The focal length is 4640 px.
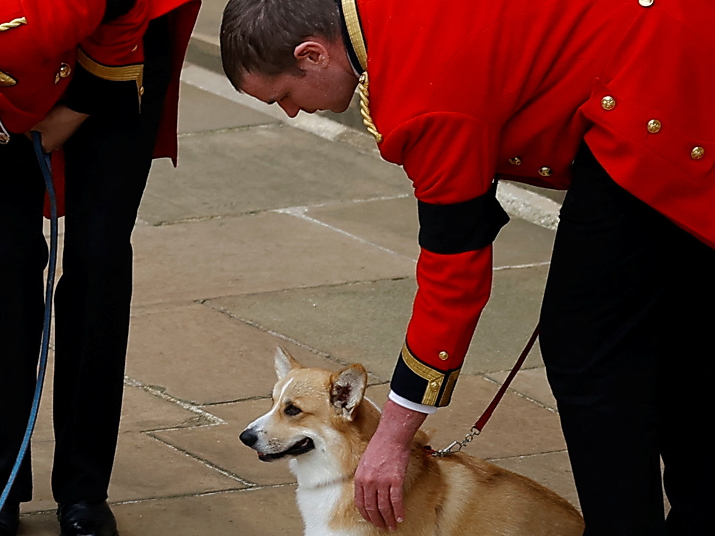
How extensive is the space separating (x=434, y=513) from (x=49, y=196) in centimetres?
106

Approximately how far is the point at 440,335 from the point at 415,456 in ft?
2.96

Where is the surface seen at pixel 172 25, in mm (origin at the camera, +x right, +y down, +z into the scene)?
(-402, -526, 10061)

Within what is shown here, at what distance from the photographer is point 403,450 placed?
29.9ft

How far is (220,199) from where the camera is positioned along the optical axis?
1577 centimetres

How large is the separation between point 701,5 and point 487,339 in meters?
4.57

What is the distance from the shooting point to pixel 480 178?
28.3ft

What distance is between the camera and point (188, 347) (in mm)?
13081

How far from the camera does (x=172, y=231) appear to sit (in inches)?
596

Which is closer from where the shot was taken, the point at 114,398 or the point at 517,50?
the point at 517,50

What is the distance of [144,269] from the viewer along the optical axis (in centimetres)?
1442

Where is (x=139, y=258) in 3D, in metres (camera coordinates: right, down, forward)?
(-0.68, -0.03, 14.60)

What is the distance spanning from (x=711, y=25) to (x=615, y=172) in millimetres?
350

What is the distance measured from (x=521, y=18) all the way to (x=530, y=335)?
14.8 feet

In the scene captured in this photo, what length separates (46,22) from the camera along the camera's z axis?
30.3ft

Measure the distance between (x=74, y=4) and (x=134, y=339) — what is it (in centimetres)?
382

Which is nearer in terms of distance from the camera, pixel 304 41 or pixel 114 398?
pixel 304 41

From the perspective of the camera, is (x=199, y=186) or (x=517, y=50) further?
(x=199, y=186)

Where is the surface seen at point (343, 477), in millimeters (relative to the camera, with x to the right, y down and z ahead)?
(-29, 433, 9594)

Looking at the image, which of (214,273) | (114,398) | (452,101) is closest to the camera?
(452,101)

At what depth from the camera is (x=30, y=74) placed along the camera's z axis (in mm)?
9289

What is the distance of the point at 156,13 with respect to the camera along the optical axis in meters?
9.94

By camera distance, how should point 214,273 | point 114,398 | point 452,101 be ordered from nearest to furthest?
point 452,101
point 114,398
point 214,273
